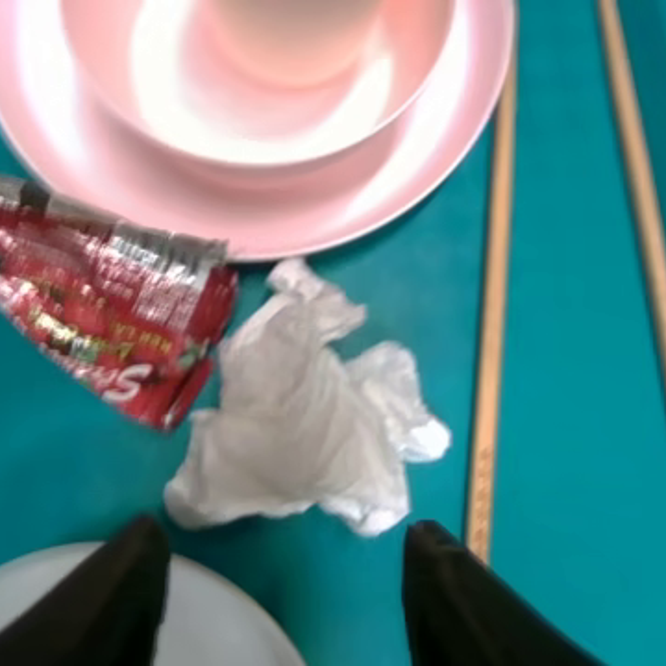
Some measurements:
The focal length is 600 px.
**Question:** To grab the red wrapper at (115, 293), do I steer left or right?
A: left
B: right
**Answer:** A: left

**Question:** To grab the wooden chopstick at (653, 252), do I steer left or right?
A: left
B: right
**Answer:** B: right

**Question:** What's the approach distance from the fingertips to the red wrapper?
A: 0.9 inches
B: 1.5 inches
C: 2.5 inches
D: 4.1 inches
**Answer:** D: 4.1 inches

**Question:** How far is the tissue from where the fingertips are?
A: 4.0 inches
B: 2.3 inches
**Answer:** B: 2.3 inches

